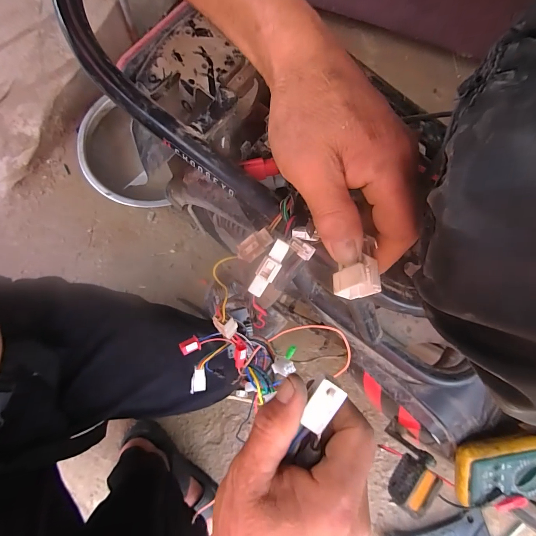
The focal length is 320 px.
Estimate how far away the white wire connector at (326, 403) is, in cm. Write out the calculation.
Edges: (336, 385), (306, 428)
Actual size ~ 3.1 cm
Size in pixels = sqrt((336 - 306)**2 + (428 - 385)**2) = 52 px
Distance = focal length * actual size / size in pixels = 320 * 3.1 / 52 = 19.1 cm
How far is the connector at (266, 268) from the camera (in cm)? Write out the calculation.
Edges: (284, 241), (253, 295)
Actual size ~ 4.3 cm
Size in pixels = sqrt((284 - 253)**2 + (295 - 241)**2) = 62 px
Distance = focal length * actual size / size in pixels = 320 * 4.3 / 62 = 22.2 cm
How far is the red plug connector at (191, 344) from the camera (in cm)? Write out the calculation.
Edges: (180, 351), (199, 341)
Actual size ~ 2.4 cm
Size in pixels = sqrt((199 - 180)**2 + (351 - 341)**2) = 21 px
Distance = focal length * actual size / size in pixels = 320 * 2.4 / 21 = 36.6 cm
